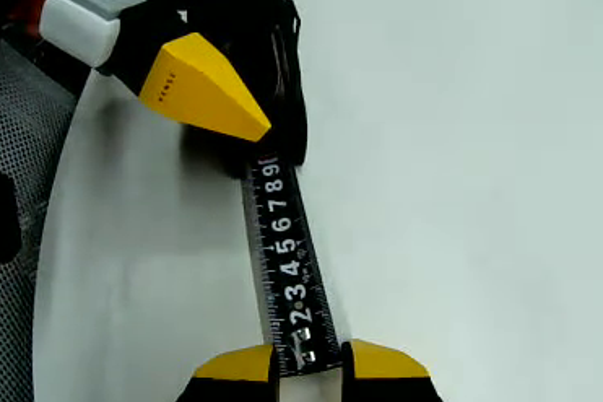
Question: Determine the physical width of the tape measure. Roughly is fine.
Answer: Roughly 0.02 meters

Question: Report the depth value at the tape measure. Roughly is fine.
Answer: Roughly 0.11 meters

